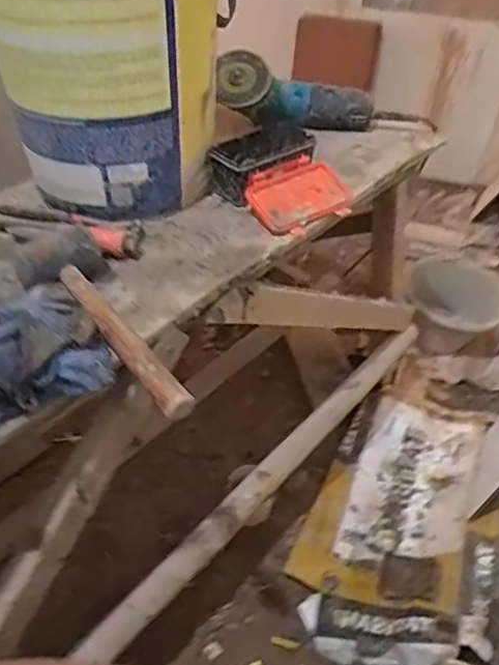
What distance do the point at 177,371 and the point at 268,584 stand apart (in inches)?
24.87

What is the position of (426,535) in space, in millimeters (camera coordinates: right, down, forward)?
(350, 402, 1137)

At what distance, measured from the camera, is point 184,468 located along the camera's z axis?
129.2 cm

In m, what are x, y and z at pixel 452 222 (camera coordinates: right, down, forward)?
(0.658, -0.355, 1.932)

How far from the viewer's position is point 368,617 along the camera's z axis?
98.2 cm

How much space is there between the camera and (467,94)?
192.2 cm

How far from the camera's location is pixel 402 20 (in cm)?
182.3

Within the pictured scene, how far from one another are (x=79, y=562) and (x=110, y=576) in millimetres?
71

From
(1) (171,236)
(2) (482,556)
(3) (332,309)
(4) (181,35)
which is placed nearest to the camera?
(4) (181,35)

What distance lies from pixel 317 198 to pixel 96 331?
40.7 centimetres

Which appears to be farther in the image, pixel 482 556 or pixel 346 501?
pixel 346 501

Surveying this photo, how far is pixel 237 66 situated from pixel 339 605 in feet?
3.04

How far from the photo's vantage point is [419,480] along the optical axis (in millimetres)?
1267

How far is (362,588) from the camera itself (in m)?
1.04

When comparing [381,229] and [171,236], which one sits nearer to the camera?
[171,236]

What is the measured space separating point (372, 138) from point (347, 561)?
2.506ft

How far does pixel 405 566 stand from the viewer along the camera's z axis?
3.575ft

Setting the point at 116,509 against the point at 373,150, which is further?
the point at 116,509

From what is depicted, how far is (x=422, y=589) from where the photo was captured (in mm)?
1047

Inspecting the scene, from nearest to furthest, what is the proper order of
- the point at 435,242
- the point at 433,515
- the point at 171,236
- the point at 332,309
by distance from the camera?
the point at 171,236
the point at 332,309
the point at 433,515
the point at 435,242

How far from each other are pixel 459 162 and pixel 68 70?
1.70 metres

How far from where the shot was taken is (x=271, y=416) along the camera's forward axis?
1398 millimetres

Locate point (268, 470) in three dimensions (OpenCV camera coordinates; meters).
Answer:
(0.032, 0.231, 0.951)
